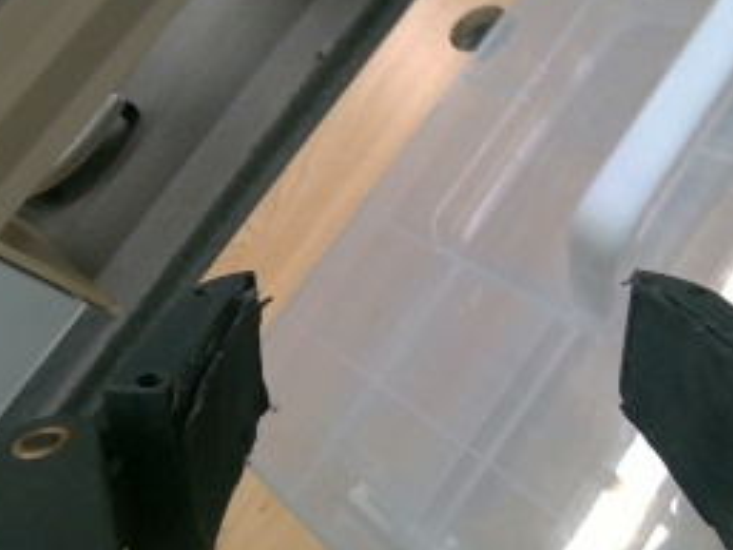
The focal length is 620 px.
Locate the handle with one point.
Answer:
[668, 152]

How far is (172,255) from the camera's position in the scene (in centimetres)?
151.0

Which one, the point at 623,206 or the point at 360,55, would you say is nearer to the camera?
the point at 623,206

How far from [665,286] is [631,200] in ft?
0.12

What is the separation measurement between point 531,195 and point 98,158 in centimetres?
175.4

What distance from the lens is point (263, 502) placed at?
393 mm

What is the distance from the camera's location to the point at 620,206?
124 mm

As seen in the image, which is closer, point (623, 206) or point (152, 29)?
point (623, 206)

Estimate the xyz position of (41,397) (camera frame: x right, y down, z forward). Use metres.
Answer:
(-0.749, 0.283, 1.435)

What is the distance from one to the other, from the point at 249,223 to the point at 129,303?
1098 mm

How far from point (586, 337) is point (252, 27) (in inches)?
67.56

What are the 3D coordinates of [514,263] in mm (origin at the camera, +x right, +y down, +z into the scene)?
(93, -7, 388)

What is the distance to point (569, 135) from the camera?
1.346 feet

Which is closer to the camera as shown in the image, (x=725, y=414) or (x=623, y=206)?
(x=725, y=414)

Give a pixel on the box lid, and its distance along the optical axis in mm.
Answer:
(540,343), 357 mm

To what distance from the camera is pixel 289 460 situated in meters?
0.40

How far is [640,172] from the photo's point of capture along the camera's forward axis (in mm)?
124

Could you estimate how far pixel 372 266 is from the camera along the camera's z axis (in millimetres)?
440

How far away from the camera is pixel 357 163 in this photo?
494mm
